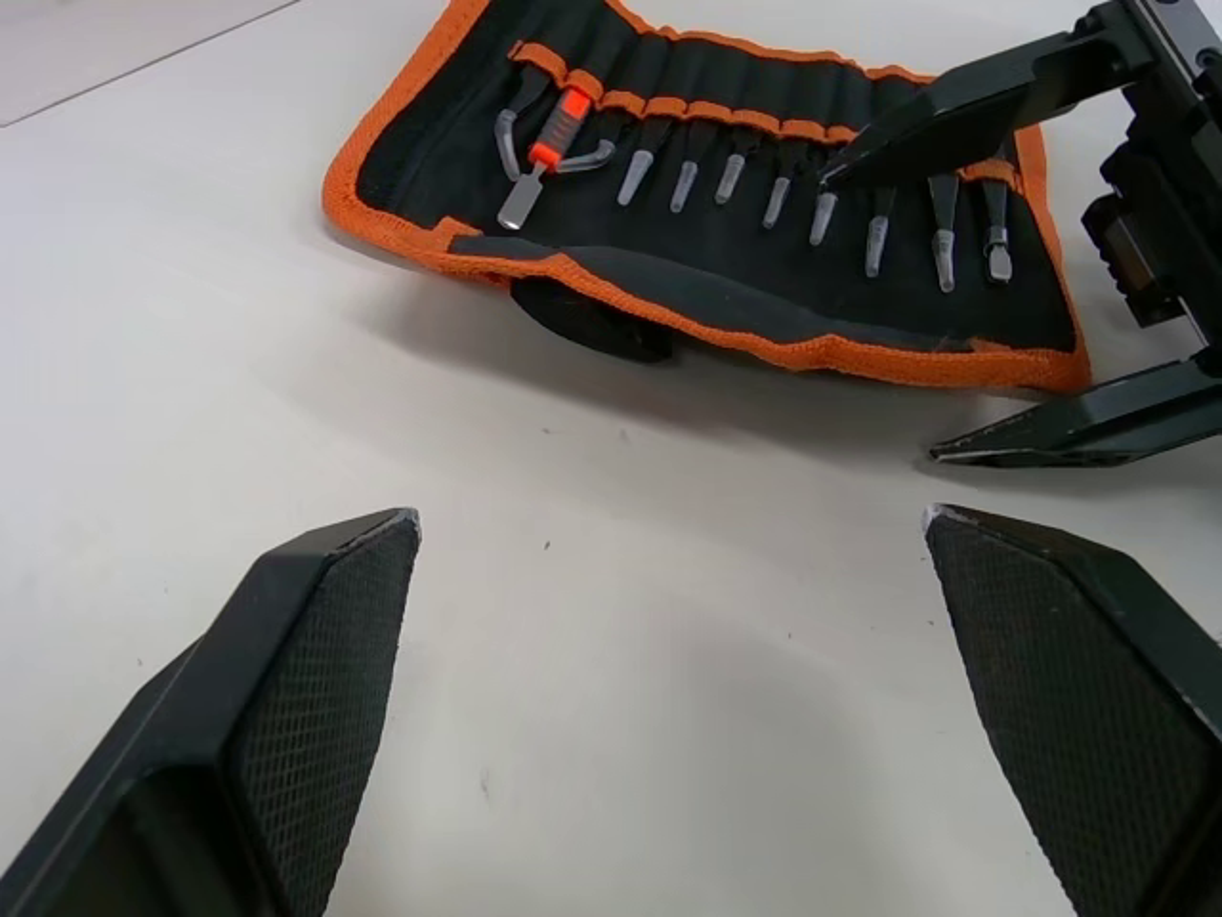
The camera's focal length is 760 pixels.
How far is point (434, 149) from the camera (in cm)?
22.3
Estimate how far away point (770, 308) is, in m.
0.17
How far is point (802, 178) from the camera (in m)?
0.23
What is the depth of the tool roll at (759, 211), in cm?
22.1
